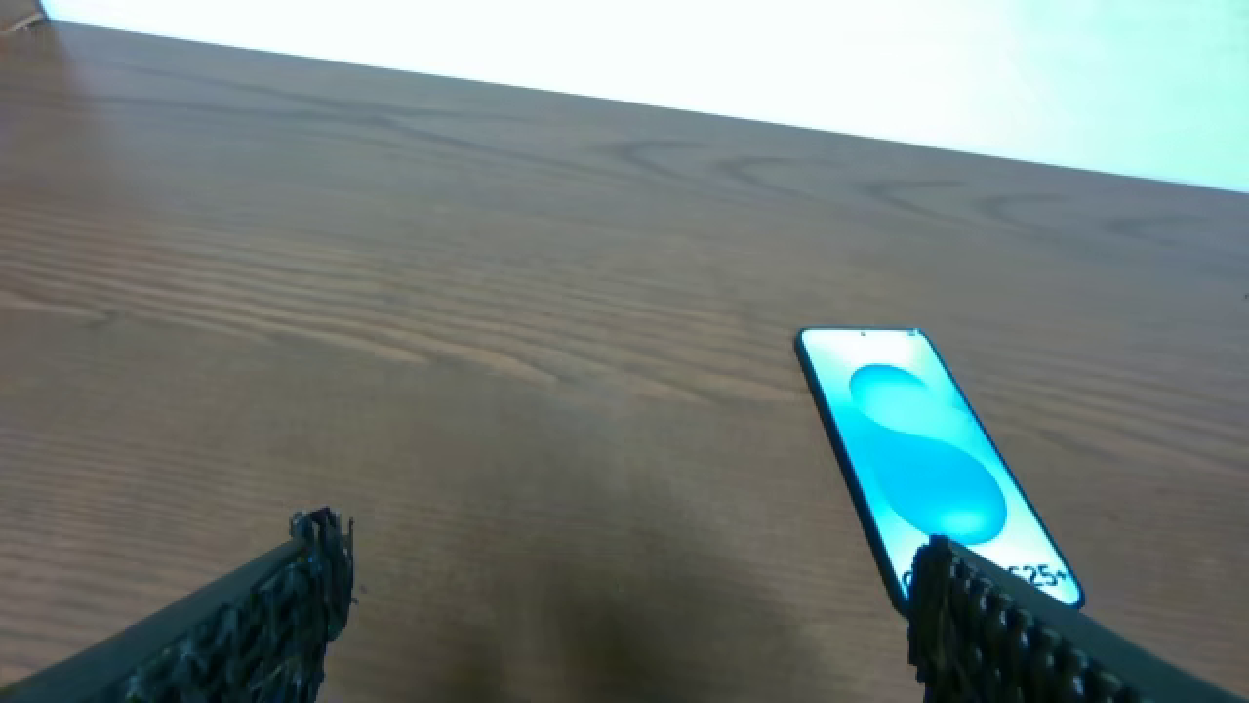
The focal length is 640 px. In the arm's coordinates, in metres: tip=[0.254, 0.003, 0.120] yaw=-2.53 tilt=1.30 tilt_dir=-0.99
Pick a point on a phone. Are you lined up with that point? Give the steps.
Phone: at (929, 481)
Where the gripper would land if it went straight down: below the picture
Gap right in the picture ~ 0.145 m
Gap up in the picture ~ 0.117 m
Picture right, in the arm's axes = (cos(yaw), sin(yaw)) = (cos(-2.53), sin(-2.53)) = (-0.819, -0.574)
Picture up, in the arm's axes = (-sin(yaw), cos(yaw)) = (0.574, -0.819)
Move = gap right * picture right + gap up * picture up = 0.145 * (-0.819, -0.574) + 0.117 * (0.574, -0.819) = (-0.052, -0.179) m
Target = tip + move = (0.254, 0.003) + (-0.052, -0.179) = (0.202, -0.176) m
Length of the move = sqrt((-0.052)**2 + (-0.179)**2) = 0.186 m
Lined up (within 0.02 m)? 0.186 >= 0.02, so no
